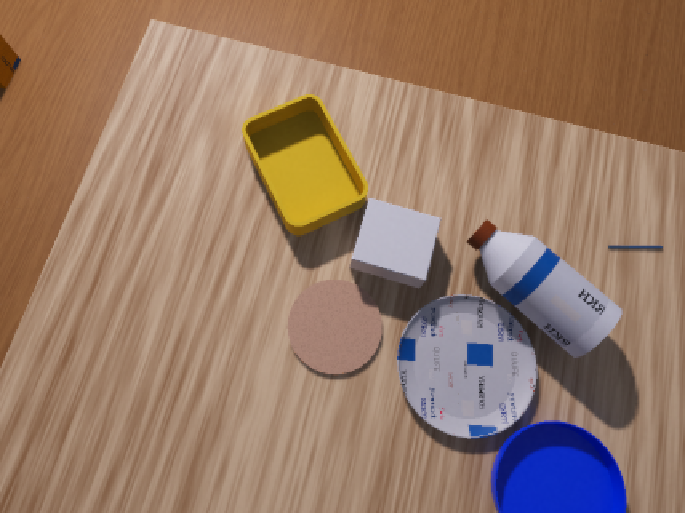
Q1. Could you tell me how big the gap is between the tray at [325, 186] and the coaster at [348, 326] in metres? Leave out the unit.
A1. 0.05

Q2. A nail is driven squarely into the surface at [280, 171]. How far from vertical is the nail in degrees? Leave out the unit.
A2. 0

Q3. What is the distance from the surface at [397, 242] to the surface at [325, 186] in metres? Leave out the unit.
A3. 0.10

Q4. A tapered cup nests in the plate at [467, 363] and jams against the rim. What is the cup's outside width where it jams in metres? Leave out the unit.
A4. 0.13

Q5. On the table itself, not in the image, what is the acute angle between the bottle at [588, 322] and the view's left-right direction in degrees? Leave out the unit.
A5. 43

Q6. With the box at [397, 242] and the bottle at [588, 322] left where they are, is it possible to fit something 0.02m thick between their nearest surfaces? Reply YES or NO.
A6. YES.

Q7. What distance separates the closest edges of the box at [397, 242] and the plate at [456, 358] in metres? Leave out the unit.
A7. 0.02

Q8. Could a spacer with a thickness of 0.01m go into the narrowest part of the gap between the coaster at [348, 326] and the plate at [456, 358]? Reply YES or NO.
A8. YES.

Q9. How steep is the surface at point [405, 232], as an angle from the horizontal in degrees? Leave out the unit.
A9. 0

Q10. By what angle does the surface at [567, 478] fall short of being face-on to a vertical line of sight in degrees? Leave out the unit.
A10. 0

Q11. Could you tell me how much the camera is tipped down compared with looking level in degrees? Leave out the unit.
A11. 75

